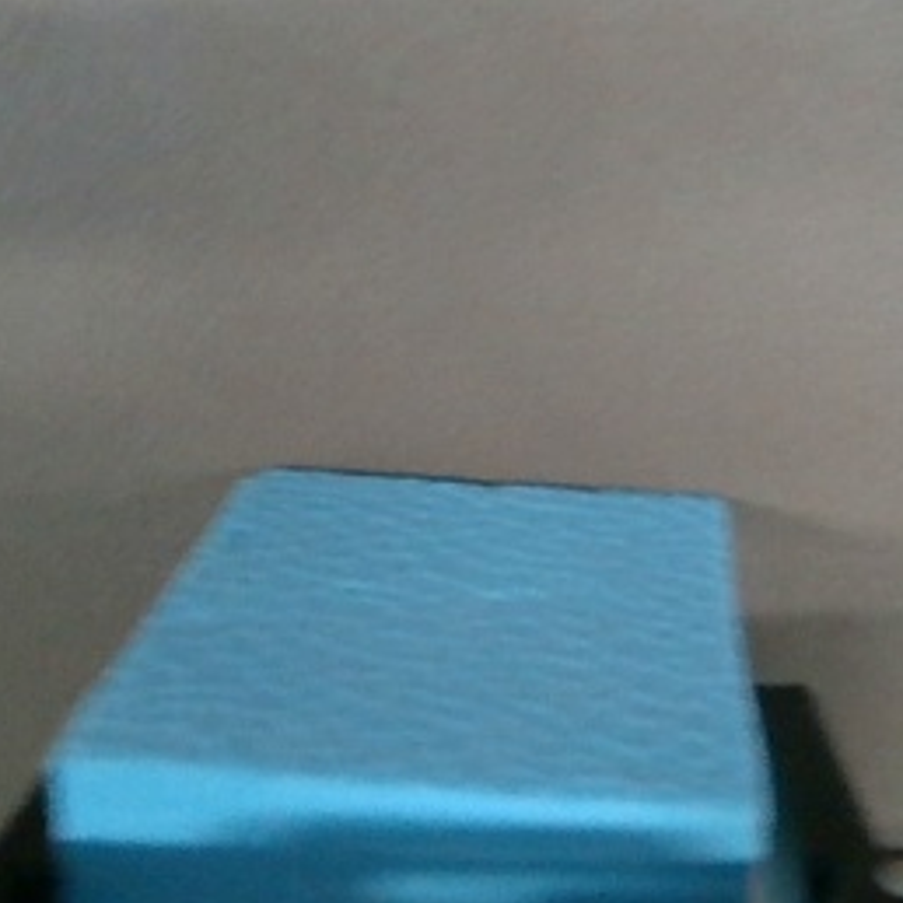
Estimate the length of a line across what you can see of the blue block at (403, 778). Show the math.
Physical size ≈ 6.1 cm
Edges: (47, 778), (764, 778)
Apparent size = 764 − 47 = 717 px
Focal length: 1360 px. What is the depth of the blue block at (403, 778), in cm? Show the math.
Distance from the camera = focal length × physical size ÷ apparent size = 1360 × 6.1 ÷ 717 = 11.6 cm
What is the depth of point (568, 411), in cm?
16.8
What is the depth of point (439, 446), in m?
0.17
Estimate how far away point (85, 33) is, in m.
0.16
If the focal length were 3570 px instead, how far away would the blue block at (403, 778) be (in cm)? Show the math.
Distance from the camera = focal length × physical size ÷ apparent size = 3570 × 6.1 ÷ 717 = 30.4 cm
